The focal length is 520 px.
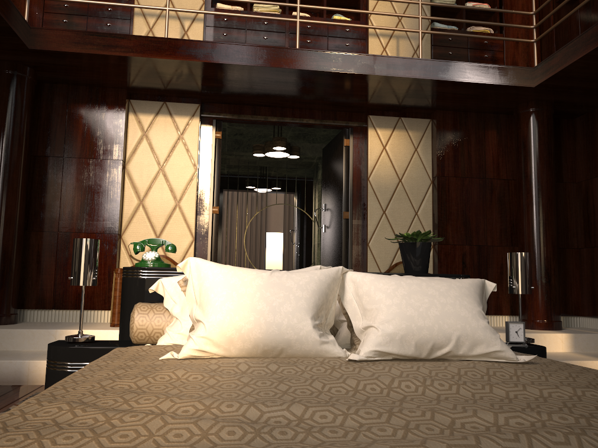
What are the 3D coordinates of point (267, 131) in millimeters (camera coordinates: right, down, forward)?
(-349, -1031, 5844)

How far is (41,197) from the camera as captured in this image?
418cm

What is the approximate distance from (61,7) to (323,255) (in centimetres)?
329

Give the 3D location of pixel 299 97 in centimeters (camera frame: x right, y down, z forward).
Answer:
(1, -108, 451)

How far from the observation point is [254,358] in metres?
1.49

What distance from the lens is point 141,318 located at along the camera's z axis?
1937 mm

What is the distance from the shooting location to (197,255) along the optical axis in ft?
14.8

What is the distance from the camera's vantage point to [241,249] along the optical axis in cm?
636

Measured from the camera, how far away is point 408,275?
7.60ft

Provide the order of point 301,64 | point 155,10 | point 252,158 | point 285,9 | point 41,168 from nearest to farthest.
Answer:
point 301,64 → point 41,168 → point 155,10 → point 285,9 → point 252,158

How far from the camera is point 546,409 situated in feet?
3.12

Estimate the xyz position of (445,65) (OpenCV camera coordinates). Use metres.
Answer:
(1.14, -1.23, 4.09)

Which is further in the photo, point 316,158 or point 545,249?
point 316,158

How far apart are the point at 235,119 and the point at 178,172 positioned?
2.39 ft

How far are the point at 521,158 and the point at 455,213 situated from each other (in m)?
0.72

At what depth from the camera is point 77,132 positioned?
428 centimetres

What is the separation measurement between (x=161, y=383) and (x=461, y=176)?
4.05 meters

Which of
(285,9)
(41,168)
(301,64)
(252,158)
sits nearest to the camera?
(301,64)

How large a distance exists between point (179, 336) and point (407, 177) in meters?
3.34

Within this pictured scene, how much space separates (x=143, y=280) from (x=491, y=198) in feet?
11.6

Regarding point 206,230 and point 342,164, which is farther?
point 342,164

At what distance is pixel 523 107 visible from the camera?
4.52m

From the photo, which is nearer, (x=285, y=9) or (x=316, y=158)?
(x=285, y=9)
